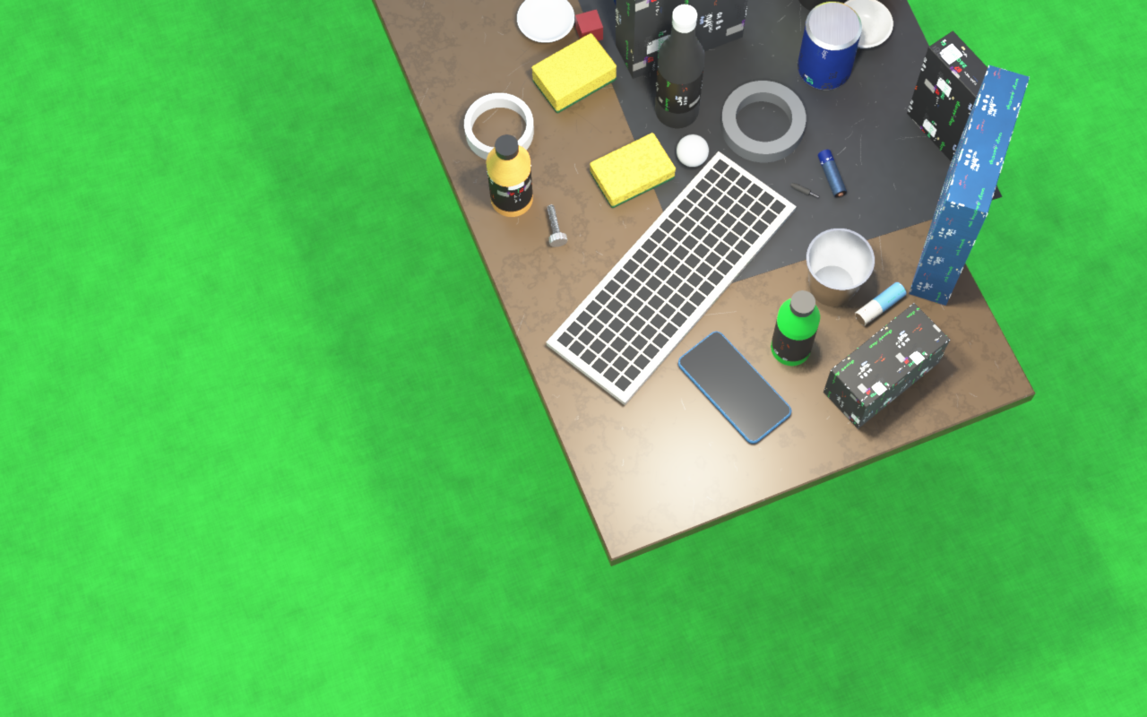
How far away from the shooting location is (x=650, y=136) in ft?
7.739

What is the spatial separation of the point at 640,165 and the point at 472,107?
9.56 inches

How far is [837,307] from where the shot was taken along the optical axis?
229.4 cm

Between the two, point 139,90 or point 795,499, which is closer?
point 795,499

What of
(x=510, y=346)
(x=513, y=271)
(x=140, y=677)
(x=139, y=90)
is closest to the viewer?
(x=513, y=271)

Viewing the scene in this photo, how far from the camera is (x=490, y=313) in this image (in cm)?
312.7

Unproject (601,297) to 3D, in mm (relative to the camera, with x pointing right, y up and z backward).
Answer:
(36, 79, -2284)

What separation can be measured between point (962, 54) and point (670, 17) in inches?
14.93

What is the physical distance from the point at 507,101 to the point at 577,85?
98 millimetres

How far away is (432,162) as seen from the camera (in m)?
3.241

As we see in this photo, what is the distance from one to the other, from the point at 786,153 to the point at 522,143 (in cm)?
35.3

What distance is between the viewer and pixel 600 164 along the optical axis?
234.4 centimetres

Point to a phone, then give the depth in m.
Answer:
[734, 387], 2.245 m

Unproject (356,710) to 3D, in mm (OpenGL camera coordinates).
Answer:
(-352, -570, -2867)

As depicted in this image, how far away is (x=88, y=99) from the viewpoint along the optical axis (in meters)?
3.300

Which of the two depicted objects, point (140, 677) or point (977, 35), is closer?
point (140, 677)

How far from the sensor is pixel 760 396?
224.0 centimetres

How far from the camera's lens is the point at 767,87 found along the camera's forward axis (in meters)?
2.390
